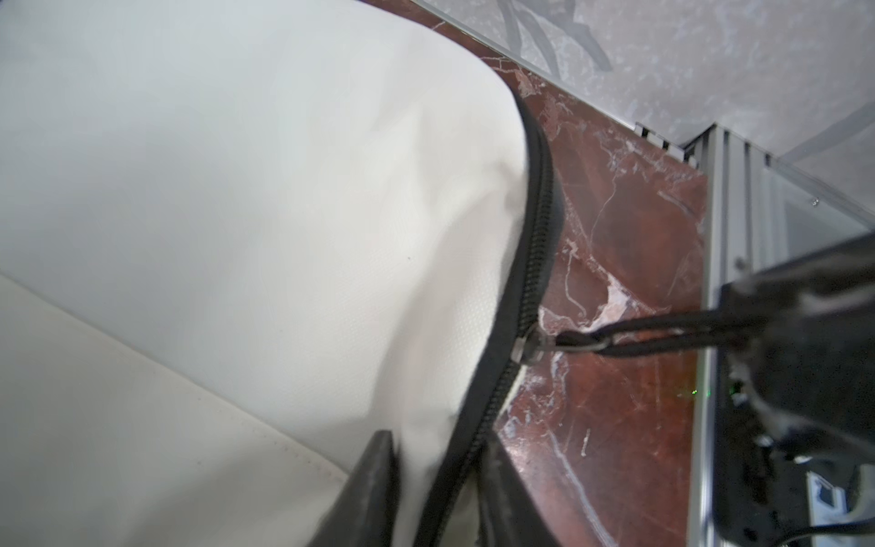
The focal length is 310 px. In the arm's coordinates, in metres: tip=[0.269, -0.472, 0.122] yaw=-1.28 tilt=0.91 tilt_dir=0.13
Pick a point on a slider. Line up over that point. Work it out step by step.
Slider: pixel (527, 348)
Where the gripper would land: (435, 445)
Offset right in the image ~ 0.019 m
Offset up in the image ~ 0.022 m
Image right, in the arm's axes = (cos(yaw), sin(yaw)) = (cos(-1.28), sin(-1.28)) = (0.287, -0.958)
Image up, in the arm's axes = (-sin(yaw), cos(yaw)) = (0.958, 0.287)
Move = offset right * image right + offset up * image up = 0.019 * (0.287, -0.958) + 0.022 * (0.958, 0.287) = (0.027, -0.012) m
Goal = tip + move = (0.269, -0.472) + (0.027, -0.012) = (0.296, -0.484) m
Distance to move = sqrt(0.027**2 + (-0.012)**2) = 0.030 m
Lined up to begin with (within 0.02 m)? 0.030 >= 0.02, so no
